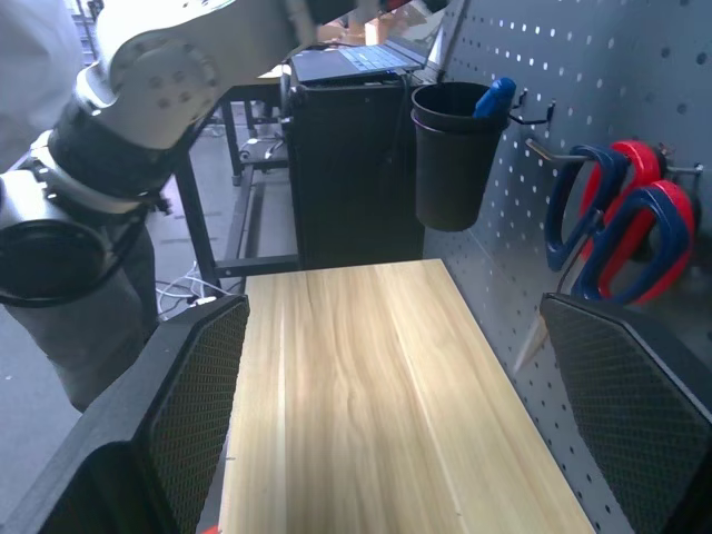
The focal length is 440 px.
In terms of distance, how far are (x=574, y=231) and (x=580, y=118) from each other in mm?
87

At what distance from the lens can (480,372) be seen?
18.33 inches

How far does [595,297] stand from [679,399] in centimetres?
20.6

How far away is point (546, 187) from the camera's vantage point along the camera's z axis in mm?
352

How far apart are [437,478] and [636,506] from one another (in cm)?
32.6

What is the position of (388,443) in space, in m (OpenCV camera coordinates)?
(0.035, 0.161, 0.397)

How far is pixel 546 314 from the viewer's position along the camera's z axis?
0.104 metres

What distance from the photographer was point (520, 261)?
1.345 feet

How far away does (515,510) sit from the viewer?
341 millimetres

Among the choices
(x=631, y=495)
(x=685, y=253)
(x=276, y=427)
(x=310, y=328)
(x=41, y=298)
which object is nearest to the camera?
(x=631, y=495)

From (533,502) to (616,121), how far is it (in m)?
0.288

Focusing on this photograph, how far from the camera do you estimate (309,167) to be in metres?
0.852

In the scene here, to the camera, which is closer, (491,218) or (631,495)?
(631,495)

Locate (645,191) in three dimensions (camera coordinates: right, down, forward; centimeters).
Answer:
(13.9, -3.5, 20.4)

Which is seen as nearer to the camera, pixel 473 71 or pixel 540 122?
pixel 540 122

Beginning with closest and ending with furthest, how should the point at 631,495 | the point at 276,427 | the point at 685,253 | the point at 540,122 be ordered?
1. the point at 631,495
2. the point at 685,253
3. the point at 540,122
4. the point at 276,427

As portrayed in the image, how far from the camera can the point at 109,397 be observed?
0.208 feet

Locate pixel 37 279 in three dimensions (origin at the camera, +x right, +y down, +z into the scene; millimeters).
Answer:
(-194, 9, 270)

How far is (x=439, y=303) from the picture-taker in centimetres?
57.1

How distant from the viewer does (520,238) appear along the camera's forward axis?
1.331 feet

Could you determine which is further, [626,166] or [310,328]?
[310,328]

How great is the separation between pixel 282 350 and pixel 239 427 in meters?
0.107

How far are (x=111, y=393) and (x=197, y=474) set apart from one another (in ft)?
0.065
